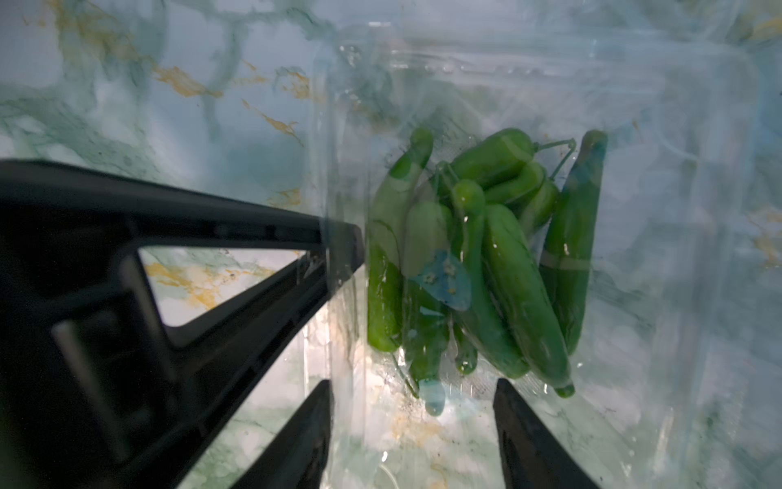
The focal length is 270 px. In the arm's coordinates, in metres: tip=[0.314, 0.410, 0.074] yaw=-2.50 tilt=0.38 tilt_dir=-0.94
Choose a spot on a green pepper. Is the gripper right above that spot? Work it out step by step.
Green pepper: pixel (566, 257)
Where the gripper would land: (404, 358)
Gap right in the picture ≈ 0.069 m
Gap up in the picture ≈ 0.042 m
Picture right, in the arm's axes = (cos(yaw), sin(yaw)) = (cos(-2.50), sin(-2.50)) = (-0.801, -0.598)
Picture up, in the arm's axes = (-sin(yaw), cos(yaw)) = (0.598, -0.801)
Move = gap right × picture right + gap up × picture up = 0.069 × (-0.801, -0.598) + 0.042 × (0.598, -0.801) = (-0.030, -0.075) m
New position = tip + move = (0.314, 0.410) + (-0.030, -0.075) = (0.284, 0.335) m
Distance to move = √((-0.030)² + (-0.075)²) = 0.081 m
Lined up (within 0.02 m)? 0.081 ≥ 0.02, so no
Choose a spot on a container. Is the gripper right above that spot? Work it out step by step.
Container: pixel (669, 95)
Where the gripper would land: (404, 358)
Gap right in the picture ≈ 0.135 m
Gap up in the picture ≈ 0.117 m
Picture right, in the arm's axes = (cos(yaw), sin(yaw)) = (cos(-2.50), sin(-2.50)) = (-0.801, -0.598)
Picture up, in the arm's axes = (-sin(yaw), cos(yaw)) = (0.598, -0.801)
Move = gap right × picture right + gap up × picture up = 0.135 × (-0.801, -0.598) + 0.117 × (0.598, -0.801) = (-0.038, -0.174) m
New position = tip + move = (0.314, 0.410) + (-0.038, -0.174) = (0.276, 0.236) m
Distance to move = √((-0.038)² + (-0.174)²) = 0.178 m
Lined up (within 0.02 m)? 0.178 ≥ 0.02, so no
